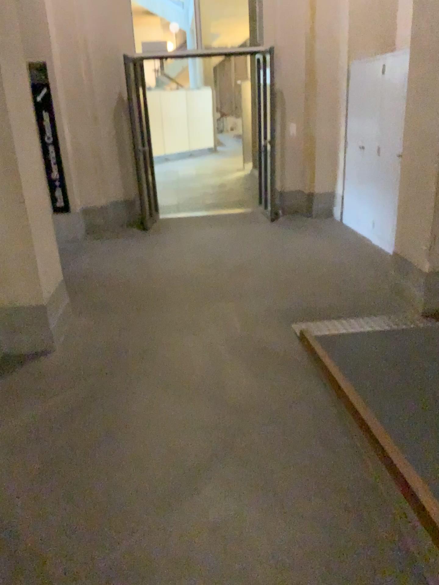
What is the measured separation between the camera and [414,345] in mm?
3176

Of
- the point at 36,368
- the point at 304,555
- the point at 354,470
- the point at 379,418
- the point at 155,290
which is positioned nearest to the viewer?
the point at 304,555

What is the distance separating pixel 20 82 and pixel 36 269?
1.16 m

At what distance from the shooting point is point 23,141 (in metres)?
3.00

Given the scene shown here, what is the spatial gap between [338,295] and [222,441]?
2.10 metres

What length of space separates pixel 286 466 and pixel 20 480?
3.97 ft

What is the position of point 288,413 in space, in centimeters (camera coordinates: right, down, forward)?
(37, 68, 261)

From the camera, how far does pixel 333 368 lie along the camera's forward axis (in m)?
2.76

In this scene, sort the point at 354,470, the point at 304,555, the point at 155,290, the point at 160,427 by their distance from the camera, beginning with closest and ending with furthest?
1. the point at 304,555
2. the point at 354,470
3. the point at 160,427
4. the point at 155,290

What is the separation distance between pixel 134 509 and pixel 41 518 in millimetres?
382

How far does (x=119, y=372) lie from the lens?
3127 mm

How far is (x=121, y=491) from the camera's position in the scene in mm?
2135

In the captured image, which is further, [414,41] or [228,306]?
[228,306]

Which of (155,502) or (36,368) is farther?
(36,368)

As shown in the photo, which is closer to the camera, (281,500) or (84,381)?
(281,500)

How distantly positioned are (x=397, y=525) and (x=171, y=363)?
5.62ft

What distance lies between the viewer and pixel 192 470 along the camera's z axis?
2.24m

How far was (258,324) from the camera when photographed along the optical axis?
3713 mm

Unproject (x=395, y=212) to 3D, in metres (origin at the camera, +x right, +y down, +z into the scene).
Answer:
(1.39, -0.58, 3.85)

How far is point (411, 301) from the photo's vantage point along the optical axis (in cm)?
375

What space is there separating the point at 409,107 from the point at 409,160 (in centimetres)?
37

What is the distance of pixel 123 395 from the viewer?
2865 mm

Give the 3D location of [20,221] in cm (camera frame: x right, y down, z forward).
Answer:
(-126, -41, 312)
